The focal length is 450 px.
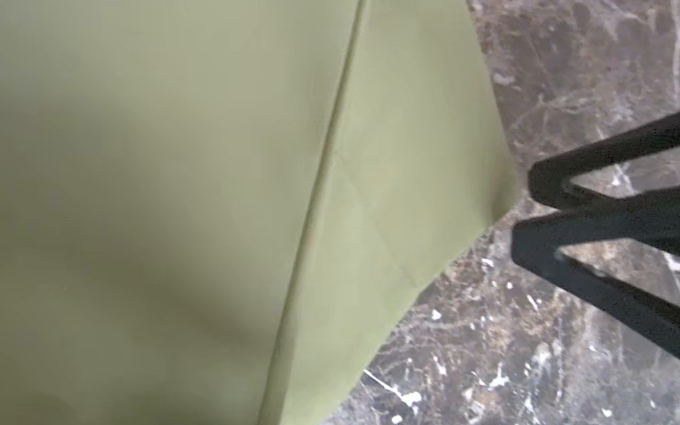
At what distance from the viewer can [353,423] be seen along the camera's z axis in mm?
175

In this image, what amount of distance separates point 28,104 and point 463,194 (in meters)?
0.172

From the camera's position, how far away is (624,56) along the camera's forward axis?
0.311 meters

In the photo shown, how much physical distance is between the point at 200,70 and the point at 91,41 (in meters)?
0.030

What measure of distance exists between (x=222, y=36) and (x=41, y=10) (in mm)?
49

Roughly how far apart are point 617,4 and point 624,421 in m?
0.233

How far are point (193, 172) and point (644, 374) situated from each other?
1.062 ft

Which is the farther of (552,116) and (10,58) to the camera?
(552,116)

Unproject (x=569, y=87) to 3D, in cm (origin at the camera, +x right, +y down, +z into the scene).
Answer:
(11.8, -6.3, 27.2)

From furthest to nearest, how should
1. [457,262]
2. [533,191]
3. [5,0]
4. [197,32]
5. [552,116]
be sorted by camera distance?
[552,116], [533,191], [457,262], [197,32], [5,0]

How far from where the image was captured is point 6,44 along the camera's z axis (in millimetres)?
93

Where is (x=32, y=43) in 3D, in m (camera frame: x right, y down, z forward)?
(-0.075, -0.039, 0.096)

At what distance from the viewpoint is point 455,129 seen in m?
0.209

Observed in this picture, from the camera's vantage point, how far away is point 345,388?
168 millimetres

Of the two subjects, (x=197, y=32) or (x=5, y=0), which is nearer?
(x=5, y=0)

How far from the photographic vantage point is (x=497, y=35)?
0.762 feet

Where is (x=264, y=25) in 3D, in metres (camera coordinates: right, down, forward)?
(-0.025, -0.055, 0.139)

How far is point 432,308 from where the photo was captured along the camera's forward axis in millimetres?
203

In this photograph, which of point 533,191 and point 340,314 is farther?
point 533,191

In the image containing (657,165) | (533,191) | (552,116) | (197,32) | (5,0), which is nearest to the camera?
(5,0)

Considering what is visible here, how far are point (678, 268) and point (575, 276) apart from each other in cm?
23.1

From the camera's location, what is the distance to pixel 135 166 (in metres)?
0.112

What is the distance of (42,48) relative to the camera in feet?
0.321
